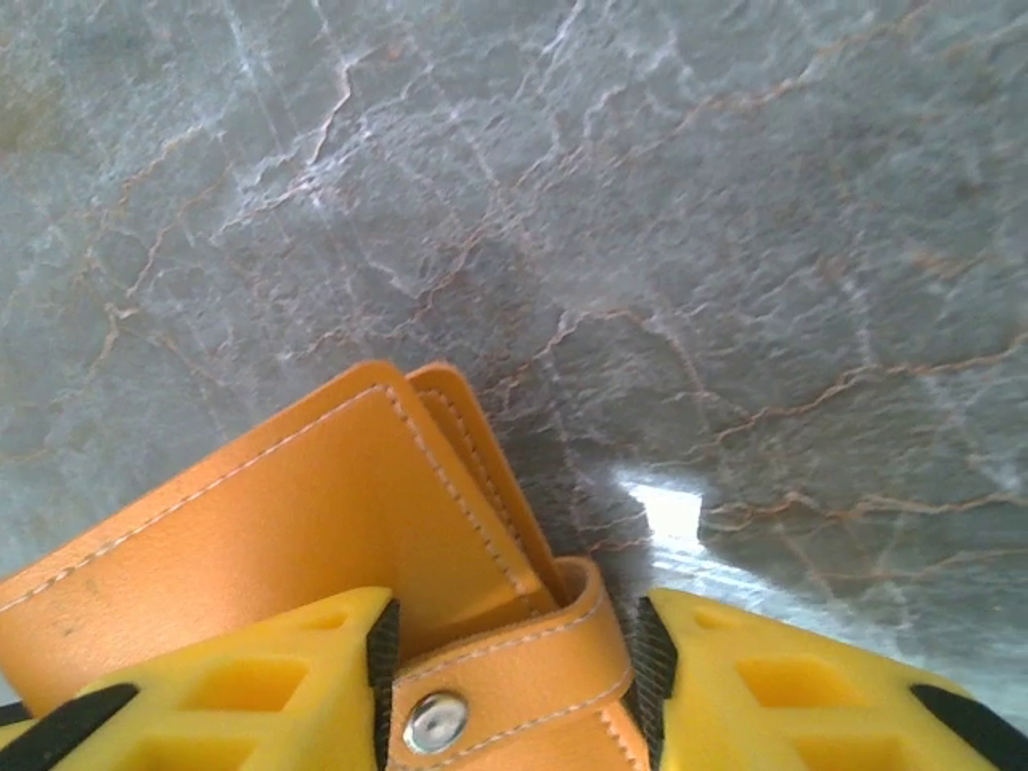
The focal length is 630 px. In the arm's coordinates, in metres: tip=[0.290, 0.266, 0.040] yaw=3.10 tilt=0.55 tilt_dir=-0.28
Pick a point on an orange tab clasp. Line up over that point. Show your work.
Orange tab clasp: at (514, 691)
Spot straight below the gripper: (522, 616)
Gap right in the picture ≈ 0.001 m
Gap up in the picture ≈ -0.009 m
Picture right, in the arm's axes = (cos(yaw), sin(yaw)) = (cos(3.10), sin(3.10)) = (-0.999, 0.042)
Picture up, in the arm's axes = (-sin(yaw), cos(yaw)) = (-0.042, -0.999)
Move = gap right × picture right + gap up × picture up = 0.001 × (-0.999, 0.042) + (-0.009) × (-0.042, -0.999) = (-0.001, 0.009) m
Goal = tip + move = (0.290, 0.266) + (-0.001, 0.009) = (0.289, 0.275) m
Length of the move = √((-0.001)² + 0.009²) = 0.009 m
Lined up before moving (within 0.02 m)? 0.009 < 0.02, so yes
